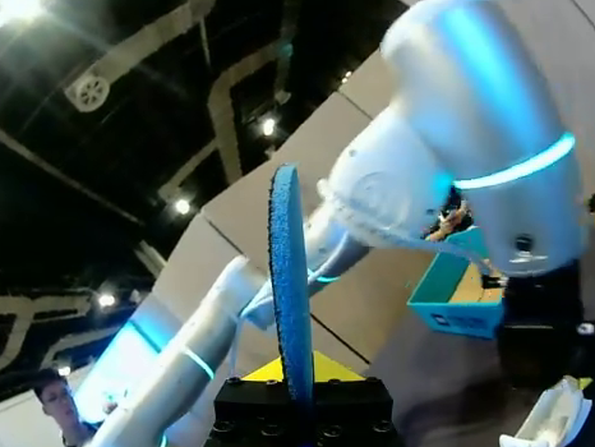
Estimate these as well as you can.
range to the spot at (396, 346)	2.8 feet.
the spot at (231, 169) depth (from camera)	19.2 feet.
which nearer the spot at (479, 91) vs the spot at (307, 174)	The spot at (479, 91).
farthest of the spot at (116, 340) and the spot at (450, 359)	The spot at (116, 340).
